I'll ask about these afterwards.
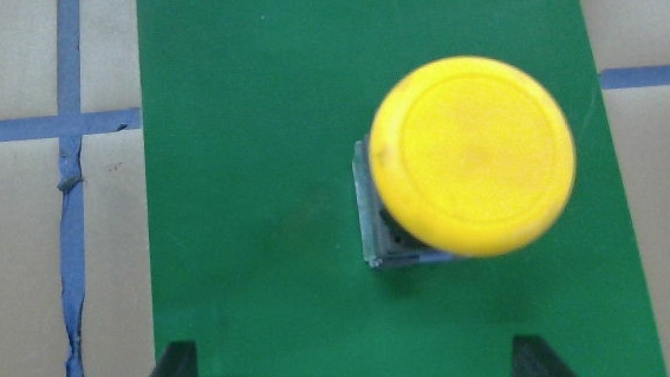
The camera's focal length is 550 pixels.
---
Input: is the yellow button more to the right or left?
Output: Right
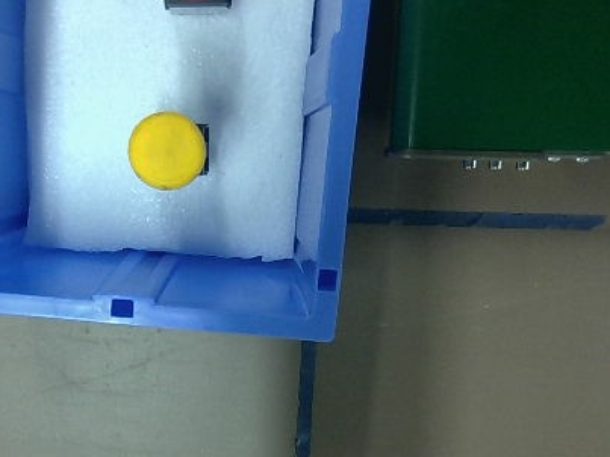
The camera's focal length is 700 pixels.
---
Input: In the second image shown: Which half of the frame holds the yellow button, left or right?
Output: Left
